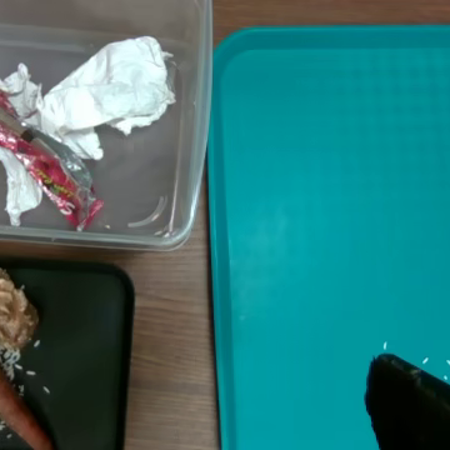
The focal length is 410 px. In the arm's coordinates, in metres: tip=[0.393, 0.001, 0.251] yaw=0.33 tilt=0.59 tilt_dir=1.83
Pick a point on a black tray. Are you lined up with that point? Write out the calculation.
Black tray: at (80, 293)
Where the gripper would land: (159, 303)
Gap right in the picture ≈ -0.066 m
Gap up in the picture ≈ 0.008 m
Picture right, in the arm's axes = (cos(yaw), sin(yaw)) = (cos(0.33), sin(0.33)) = (0.946, 0.324)
Picture up, in the arm's axes = (-sin(yaw), cos(yaw)) = (-0.324, 0.946)
Move = gap right · picture right + gap up · picture up = -0.066 · (0.946, 0.324) + 0.008 · (-0.324, 0.946) = (-0.065, -0.014) m
New position = tip + move = (0.393, 0.001) + (-0.065, -0.014) = (0.328, -0.013) m
Length of the move = √((-0.065)² + (-0.014)²) = 0.066 m
Lined up (within 0.02 m)? 0.066 ≥ 0.02, so no
